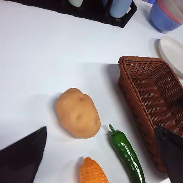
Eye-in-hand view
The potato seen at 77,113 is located 16.1 cm from the end effector's fingertips.
